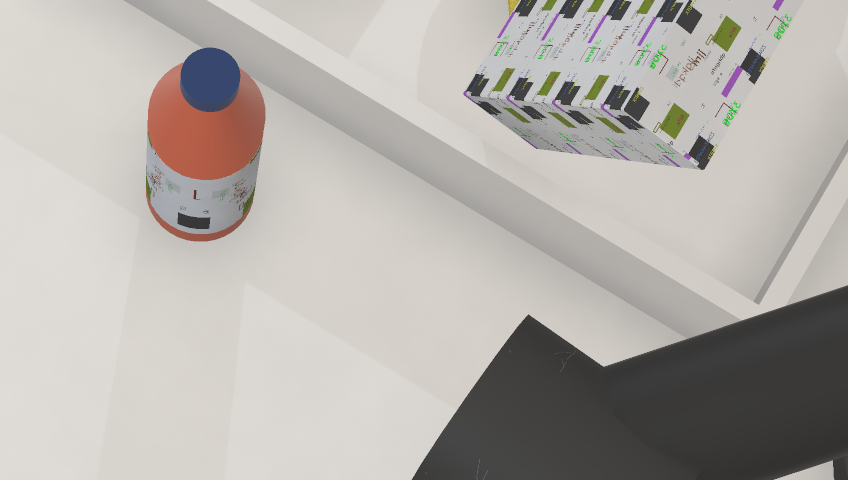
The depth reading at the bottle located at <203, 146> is one hundred forty-six centimetres.
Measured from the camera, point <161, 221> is one hundred sixty centimetres away.
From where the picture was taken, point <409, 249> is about one hundred sixty-one centimetres away.
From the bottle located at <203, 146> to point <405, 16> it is twenty-three centimetres.
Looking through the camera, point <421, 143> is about one hundred fifty-eight centimetres away.
